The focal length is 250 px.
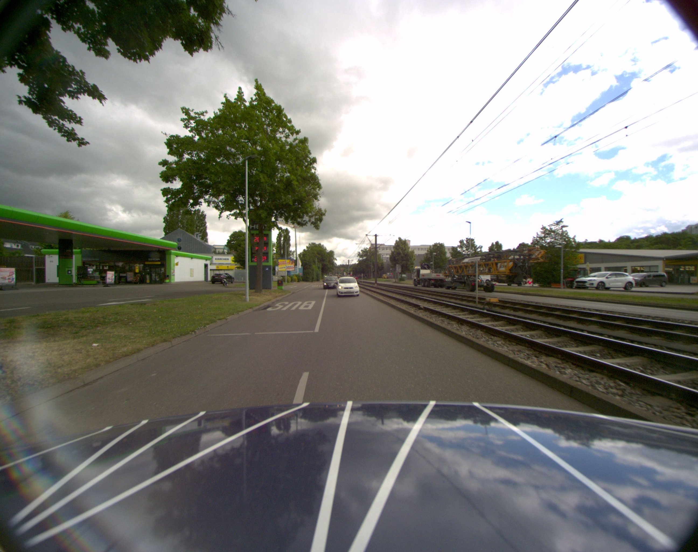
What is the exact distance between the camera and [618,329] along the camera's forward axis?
7.22m

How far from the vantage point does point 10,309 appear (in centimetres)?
901

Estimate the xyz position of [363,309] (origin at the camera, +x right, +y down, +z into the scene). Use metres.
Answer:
(0.63, 1.48, 11.95)

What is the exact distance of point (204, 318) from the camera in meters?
8.95

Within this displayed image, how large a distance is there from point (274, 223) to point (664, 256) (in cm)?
5711

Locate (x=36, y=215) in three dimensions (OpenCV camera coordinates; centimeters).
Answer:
(-2174, -436, 1697)

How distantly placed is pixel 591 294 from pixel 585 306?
666cm

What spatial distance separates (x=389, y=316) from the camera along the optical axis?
9.75 m

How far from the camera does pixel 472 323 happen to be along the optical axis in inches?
318

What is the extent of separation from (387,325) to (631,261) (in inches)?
2262

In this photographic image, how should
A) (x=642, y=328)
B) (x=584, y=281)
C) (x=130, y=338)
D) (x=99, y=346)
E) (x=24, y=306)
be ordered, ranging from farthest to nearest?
1. (x=584, y=281)
2. (x=24, y=306)
3. (x=642, y=328)
4. (x=130, y=338)
5. (x=99, y=346)

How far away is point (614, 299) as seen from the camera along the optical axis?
606 inches

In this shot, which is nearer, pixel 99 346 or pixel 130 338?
pixel 99 346

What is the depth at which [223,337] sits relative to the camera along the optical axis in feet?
23.4

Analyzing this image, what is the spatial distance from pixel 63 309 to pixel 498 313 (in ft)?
54.6

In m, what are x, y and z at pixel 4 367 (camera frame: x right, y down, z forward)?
(-5.56, 1.43, 3.95)

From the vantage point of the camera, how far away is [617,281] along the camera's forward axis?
2168 centimetres

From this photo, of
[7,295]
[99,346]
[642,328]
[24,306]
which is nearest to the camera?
[99,346]

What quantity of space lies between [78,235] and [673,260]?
75.1 metres

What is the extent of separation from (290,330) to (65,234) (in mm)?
25457

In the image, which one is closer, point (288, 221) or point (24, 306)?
point (24, 306)

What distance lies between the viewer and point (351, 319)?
9.36 m

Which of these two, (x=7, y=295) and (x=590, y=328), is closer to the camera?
(x=590, y=328)
